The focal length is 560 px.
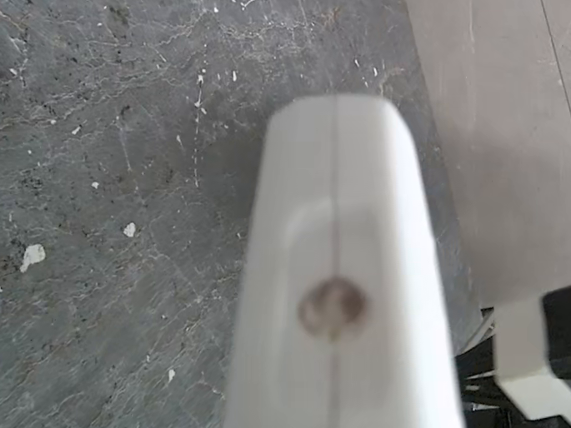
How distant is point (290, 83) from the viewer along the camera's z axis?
461 mm

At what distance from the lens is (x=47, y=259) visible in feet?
0.86

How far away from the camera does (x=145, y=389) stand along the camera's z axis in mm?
292

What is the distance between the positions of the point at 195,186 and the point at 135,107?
0.182 feet

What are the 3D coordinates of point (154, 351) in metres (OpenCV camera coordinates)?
(-0.062, 0.063, 0.301)

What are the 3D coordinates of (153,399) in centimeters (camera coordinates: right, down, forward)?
(-6.1, 8.2, 29.4)

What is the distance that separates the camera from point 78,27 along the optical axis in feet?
0.98

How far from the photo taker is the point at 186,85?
0.36 metres

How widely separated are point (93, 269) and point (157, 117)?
93 millimetres

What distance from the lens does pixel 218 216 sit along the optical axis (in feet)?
1.18

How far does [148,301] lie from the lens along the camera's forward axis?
0.30 metres

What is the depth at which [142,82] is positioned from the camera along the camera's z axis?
1.069 ft

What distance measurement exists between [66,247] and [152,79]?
0.360 feet

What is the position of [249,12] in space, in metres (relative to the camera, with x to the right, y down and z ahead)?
(-0.025, -0.148, 0.433)

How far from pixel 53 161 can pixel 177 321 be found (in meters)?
0.10

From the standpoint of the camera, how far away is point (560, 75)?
0.72 meters
